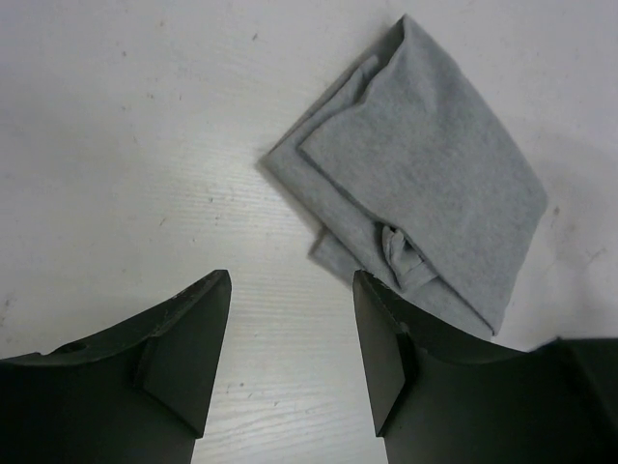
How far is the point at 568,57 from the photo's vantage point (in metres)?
0.404

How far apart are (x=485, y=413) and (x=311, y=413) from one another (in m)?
0.208

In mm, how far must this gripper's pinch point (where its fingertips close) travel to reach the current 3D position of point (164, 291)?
87

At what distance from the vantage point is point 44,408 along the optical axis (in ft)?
0.167

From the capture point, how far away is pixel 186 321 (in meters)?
0.100

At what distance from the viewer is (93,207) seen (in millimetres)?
188

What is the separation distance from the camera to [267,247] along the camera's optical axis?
9.05 inches

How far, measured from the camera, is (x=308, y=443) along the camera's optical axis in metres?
0.235

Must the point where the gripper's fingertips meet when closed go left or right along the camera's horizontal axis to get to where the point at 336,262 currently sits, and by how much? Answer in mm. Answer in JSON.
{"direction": "right", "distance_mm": 28}

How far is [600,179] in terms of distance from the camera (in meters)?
0.420

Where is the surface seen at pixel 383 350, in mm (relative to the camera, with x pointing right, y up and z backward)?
(21, -29, -96)

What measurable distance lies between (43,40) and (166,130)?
0.068 meters

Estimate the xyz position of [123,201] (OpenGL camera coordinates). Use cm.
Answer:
(-9.3, 1.9, -19.4)

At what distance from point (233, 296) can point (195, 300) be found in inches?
4.34

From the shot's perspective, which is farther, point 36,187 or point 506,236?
point 506,236

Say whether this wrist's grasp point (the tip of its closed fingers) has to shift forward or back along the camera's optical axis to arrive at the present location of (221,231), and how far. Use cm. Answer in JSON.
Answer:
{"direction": "forward", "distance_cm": 6.8}

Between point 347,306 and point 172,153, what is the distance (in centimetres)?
14.6

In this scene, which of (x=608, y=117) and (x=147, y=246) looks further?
(x=608, y=117)

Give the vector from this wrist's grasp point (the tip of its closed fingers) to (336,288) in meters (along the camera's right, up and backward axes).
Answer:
(0.028, -0.017, -0.102)

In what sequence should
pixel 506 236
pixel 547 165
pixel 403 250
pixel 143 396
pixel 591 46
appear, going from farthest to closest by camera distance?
1. pixel 591 46
2. pixel 547 165
3. pixel 506 236
4. pixel 403 250
5. pixel 143 396

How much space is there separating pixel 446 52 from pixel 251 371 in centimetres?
27.4

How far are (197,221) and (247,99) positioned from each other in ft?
0.268

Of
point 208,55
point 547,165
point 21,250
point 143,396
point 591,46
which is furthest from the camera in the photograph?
point 591,46

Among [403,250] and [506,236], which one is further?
[506,236]

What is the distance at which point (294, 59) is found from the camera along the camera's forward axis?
24.5cm

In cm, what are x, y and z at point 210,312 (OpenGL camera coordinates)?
(-3.0, -2.5, -12.5)

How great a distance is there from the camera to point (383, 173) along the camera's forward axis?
0.269m
